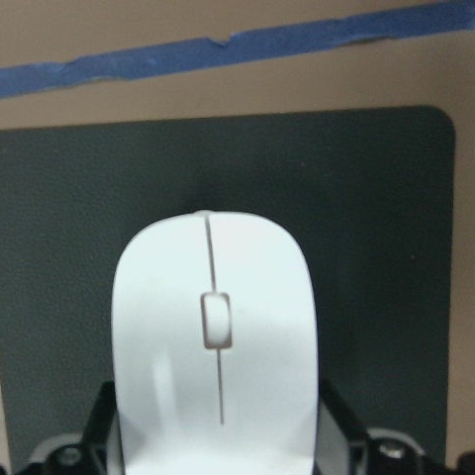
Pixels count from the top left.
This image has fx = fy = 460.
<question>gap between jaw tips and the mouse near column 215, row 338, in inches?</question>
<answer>1.8 inches</answer>
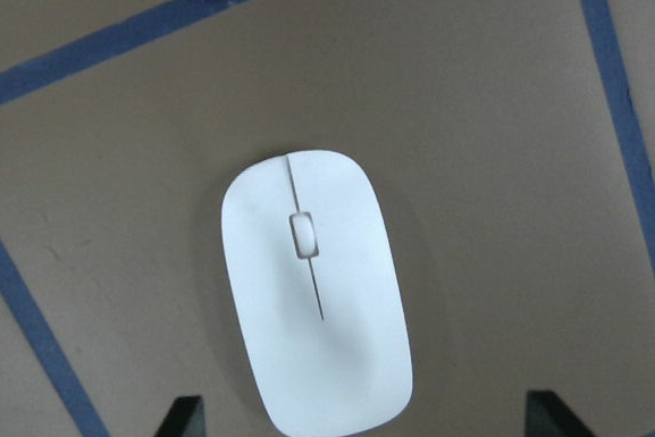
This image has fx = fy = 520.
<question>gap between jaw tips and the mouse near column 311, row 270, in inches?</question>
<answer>1.9 inches</answer>
